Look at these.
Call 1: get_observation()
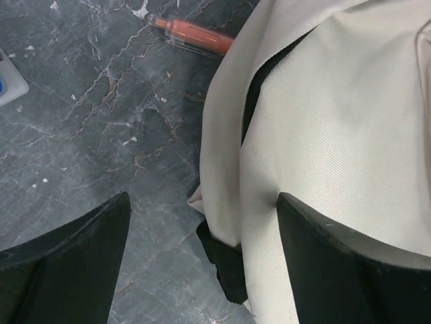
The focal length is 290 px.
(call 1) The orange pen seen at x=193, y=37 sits 0.174 m from the camera.
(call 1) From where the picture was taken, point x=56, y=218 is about 0.187 m away.
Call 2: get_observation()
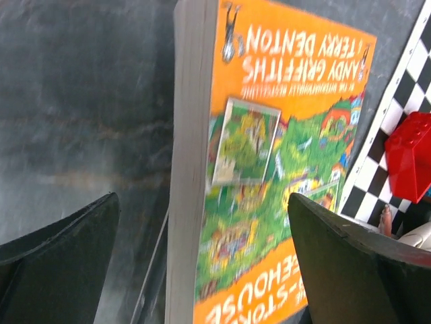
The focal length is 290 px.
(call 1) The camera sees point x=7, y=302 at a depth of 0.056 m.
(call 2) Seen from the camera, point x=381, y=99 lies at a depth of 0.328 m.
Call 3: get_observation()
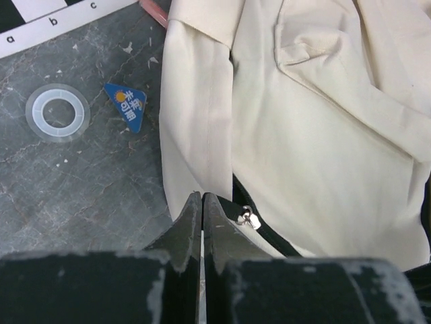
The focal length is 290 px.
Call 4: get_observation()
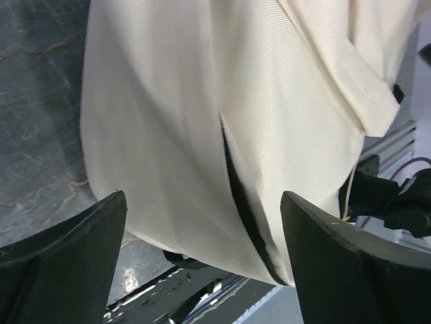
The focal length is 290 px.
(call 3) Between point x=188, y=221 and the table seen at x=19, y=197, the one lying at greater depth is the table seen at x=19, y=197.
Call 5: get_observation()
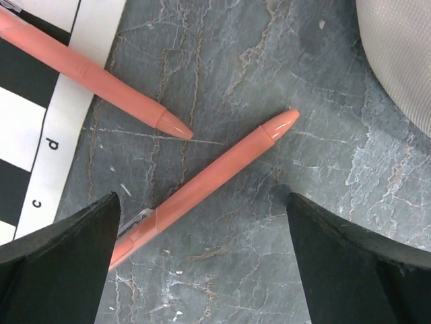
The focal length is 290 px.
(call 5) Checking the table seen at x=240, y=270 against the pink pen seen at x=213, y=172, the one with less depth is the pink pen.
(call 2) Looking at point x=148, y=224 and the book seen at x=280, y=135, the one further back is point x=148, y=224.
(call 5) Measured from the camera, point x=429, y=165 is 0.145 m away.
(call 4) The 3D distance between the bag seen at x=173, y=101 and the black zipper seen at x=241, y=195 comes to 0.052 m.
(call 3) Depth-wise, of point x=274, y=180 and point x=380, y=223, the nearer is point x=274, y=180.
